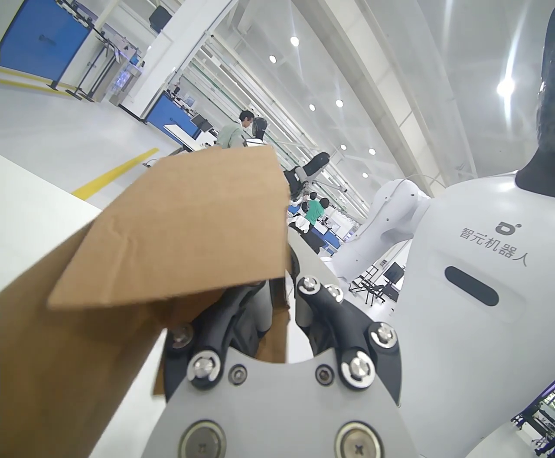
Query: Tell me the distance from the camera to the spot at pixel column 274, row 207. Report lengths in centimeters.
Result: around 10.6 centimeters
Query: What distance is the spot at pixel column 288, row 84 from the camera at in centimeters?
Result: around 595.8 centimeters
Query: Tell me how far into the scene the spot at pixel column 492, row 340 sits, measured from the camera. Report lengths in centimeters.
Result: around 21.9 centimeters
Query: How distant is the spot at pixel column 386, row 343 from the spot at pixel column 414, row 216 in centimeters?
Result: around 43.9 centimeters
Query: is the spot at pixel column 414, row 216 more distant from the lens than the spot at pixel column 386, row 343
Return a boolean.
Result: true
